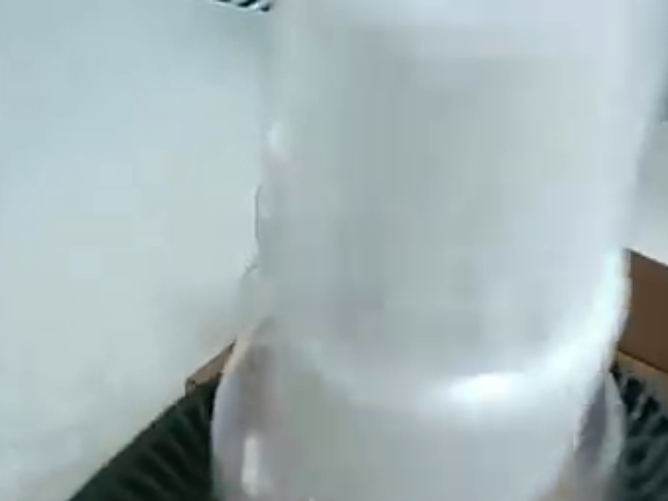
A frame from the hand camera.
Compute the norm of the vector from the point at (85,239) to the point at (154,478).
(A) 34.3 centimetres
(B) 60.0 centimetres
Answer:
A
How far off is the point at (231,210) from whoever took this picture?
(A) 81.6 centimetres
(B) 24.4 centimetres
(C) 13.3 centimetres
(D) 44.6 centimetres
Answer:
D
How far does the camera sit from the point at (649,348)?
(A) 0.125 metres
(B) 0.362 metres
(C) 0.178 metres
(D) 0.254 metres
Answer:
B
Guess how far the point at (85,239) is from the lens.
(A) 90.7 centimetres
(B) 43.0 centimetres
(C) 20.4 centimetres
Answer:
B
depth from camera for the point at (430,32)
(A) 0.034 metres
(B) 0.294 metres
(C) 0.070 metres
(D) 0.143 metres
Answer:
C
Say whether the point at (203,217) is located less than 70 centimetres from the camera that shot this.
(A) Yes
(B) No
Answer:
A
